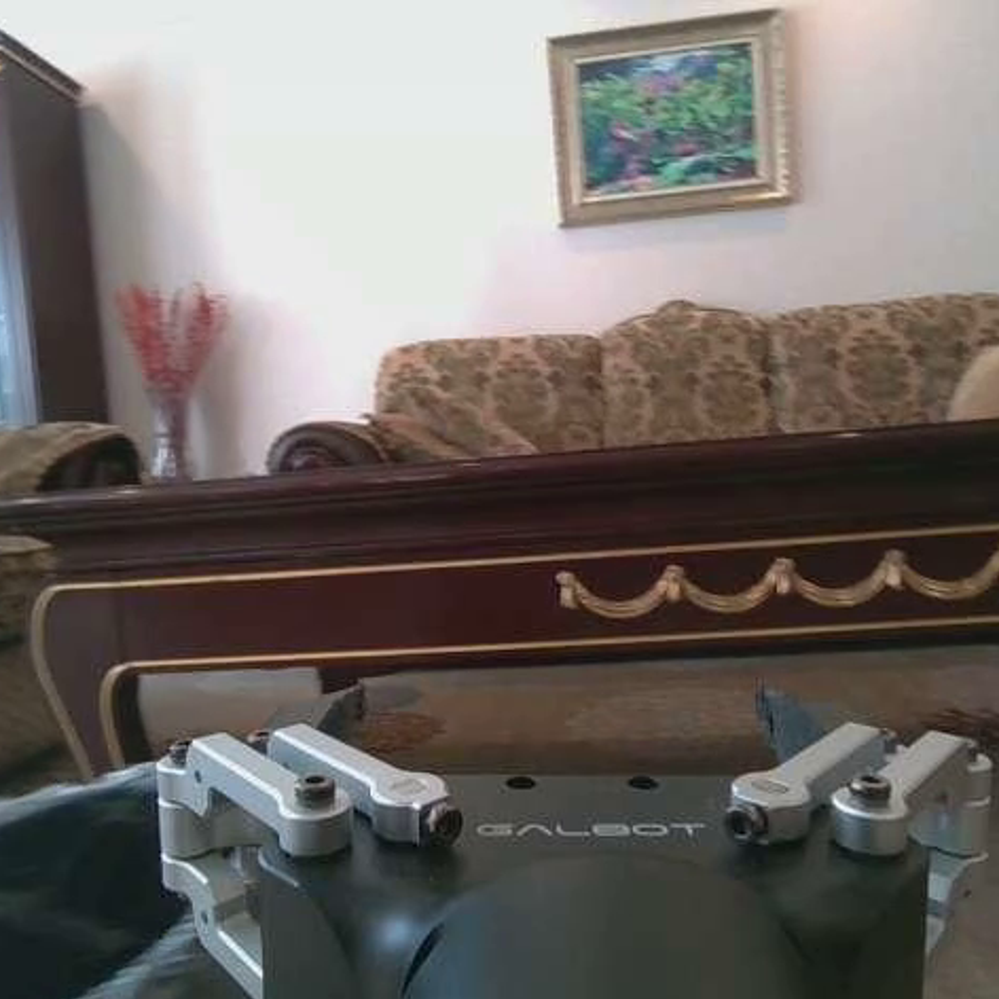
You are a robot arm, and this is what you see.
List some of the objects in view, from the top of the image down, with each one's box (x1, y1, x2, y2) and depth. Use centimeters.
gold framed painting: [548, 8, 794, 226]; 281.1 cm
red artificial flower: [116, 284, 226, 396]; 295.8 cm
beige cushion: [601, 301, 773, 447]; 257.4 cm
beige cushion: [375, 334, 601, 453]; 262.3 cm
glass vase: [148, 389, 193, 483]; 292.1 cm

